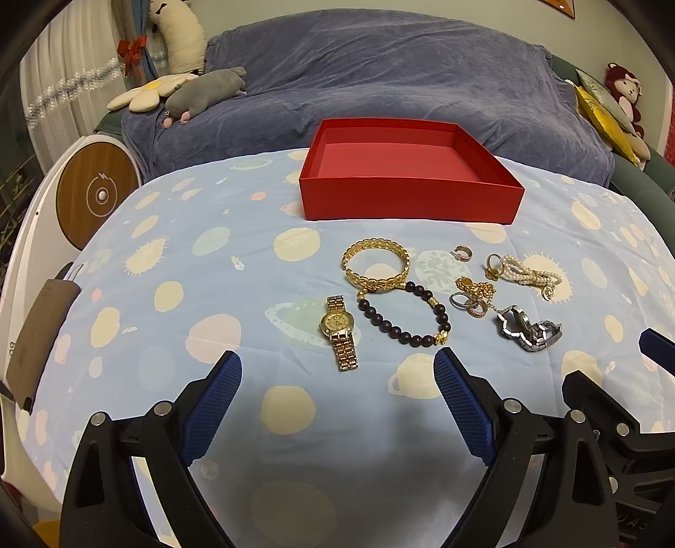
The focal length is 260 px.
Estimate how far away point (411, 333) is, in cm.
17.9
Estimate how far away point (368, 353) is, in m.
0.171
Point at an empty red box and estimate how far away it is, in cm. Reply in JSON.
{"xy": [411, 202], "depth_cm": 24.7}
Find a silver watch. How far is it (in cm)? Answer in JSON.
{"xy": [527, 327], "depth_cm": 15.5}
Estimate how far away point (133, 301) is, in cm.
21.3
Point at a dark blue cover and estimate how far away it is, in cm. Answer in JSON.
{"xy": [401, 84], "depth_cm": 86.2}
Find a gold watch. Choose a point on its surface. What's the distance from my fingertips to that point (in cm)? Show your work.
Where the fingertips would meet: at (338, 351), depth ≈ 13.1 cm
Gold watch: at (340, 331), depth ≈ 17.2 cm
Ahead = object depth - fingertip depth = 17.2 - 13.1 = 4.1 cm
Right of the fingertips ≈ 0.1 cm
Down from the fingertips ≈ -0.3 cm
Distance = √(ahead² + right² + down²) = √(4.1² + 0.1² + (-0.3)²) = 4.1 cm
